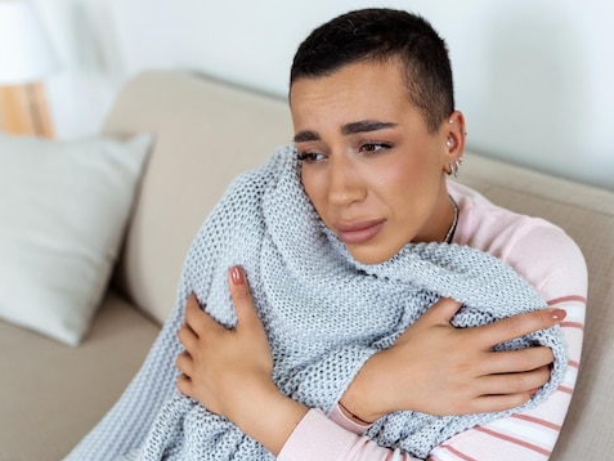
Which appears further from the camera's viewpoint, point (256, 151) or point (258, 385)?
point (256, 151)

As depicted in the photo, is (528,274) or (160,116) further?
(160,116)

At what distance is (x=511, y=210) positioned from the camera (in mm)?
1090

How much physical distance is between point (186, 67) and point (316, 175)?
4.43ft

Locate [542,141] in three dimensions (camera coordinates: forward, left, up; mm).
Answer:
(1232, -392, 149)

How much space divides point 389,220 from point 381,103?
14cm

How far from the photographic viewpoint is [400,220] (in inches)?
34.6

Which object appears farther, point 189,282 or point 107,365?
point 107,365

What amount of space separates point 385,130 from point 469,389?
0.30 m

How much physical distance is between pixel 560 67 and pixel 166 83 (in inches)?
43.3

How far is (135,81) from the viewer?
2042 millimetres

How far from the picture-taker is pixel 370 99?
84cm

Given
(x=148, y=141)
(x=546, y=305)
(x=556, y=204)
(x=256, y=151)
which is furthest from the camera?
(x=148, y=141)

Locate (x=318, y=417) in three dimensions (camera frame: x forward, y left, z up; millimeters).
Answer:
(888, -14, -223)

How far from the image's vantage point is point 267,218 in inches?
40.1

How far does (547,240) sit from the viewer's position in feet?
2.95

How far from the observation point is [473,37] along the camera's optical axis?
1277mm

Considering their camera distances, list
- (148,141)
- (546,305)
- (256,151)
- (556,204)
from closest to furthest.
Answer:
(546,305) → (556,204) → (256,151) → (148,141)

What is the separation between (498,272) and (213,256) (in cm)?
42

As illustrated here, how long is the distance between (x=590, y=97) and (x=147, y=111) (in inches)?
45.1

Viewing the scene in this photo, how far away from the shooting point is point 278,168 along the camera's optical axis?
1.07 metres

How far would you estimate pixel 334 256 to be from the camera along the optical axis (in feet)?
3.28

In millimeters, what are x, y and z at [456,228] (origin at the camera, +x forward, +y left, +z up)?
(997, -201, 3)
